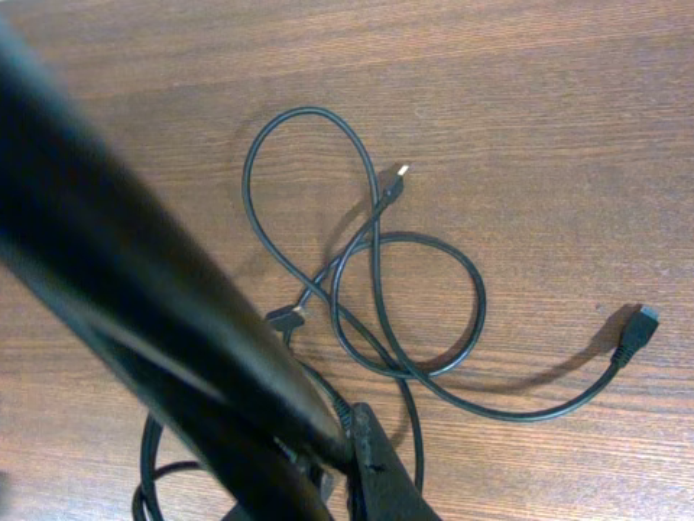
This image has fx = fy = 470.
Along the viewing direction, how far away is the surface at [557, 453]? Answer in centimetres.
29.7 centimetres
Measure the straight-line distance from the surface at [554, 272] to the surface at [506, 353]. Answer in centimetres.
6.6 centimetres
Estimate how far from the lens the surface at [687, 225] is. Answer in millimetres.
315 millimetres
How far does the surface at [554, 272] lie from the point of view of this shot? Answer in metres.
0.327 metres
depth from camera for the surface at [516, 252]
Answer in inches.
13.2 inches
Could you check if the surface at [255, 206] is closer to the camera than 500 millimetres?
Yes
